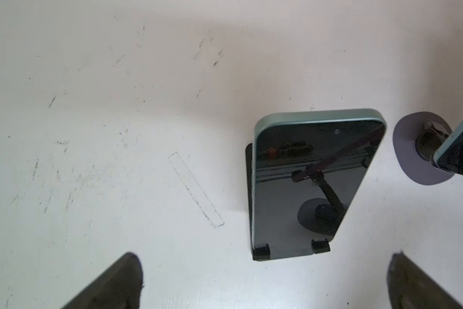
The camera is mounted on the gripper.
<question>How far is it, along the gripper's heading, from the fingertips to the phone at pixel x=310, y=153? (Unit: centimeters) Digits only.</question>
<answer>6.8</answer>
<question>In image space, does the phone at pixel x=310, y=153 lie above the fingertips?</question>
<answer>yes</answer>
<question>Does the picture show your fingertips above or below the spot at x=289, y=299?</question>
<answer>above</answer>
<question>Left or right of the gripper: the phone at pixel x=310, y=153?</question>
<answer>right</answer>
